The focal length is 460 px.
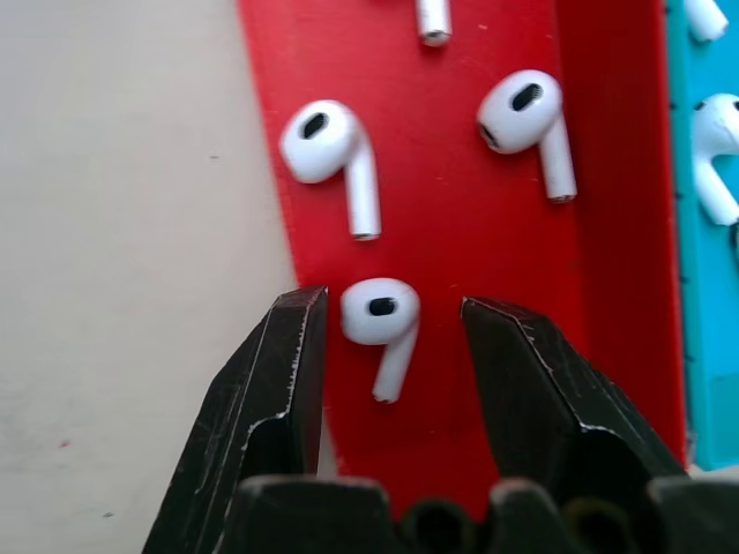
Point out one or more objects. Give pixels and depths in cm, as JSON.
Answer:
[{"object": "earbud", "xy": [379, 326], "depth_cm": 10.3}]

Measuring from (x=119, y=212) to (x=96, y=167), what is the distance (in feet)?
0.039

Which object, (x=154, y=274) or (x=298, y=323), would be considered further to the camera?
(x=154, y=274)

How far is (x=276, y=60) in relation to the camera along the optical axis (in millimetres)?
106

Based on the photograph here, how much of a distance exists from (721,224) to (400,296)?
3.37 inches

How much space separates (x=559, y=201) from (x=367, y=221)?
0.049 m

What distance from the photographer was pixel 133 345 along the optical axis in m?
0.112

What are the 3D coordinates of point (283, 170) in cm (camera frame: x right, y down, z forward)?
(-1.9, -2.5, 10.7)

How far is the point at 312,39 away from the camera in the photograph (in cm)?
10.5

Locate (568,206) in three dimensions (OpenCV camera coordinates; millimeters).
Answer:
(52, -18, 115)

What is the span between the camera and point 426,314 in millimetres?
112

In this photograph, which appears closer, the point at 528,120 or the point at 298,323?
the point at 298,323

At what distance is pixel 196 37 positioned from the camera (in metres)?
0.107

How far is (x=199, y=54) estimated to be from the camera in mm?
108

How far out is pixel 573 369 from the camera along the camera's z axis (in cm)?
6.8

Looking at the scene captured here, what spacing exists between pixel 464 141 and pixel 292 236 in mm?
47

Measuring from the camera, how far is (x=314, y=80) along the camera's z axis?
10.6 cm
